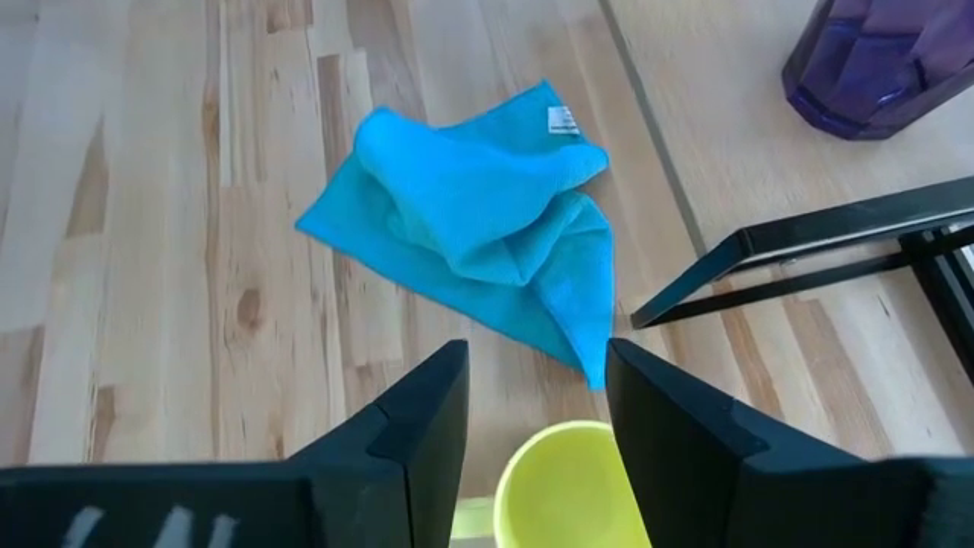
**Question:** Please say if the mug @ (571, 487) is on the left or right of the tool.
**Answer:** right

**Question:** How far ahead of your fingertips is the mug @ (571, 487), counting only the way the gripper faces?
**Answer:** ~11.5 centimetres

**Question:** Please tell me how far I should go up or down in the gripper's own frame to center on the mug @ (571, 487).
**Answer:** 14.7 centimetres down

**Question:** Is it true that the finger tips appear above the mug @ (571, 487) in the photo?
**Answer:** yes

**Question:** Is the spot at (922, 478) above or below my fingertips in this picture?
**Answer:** below

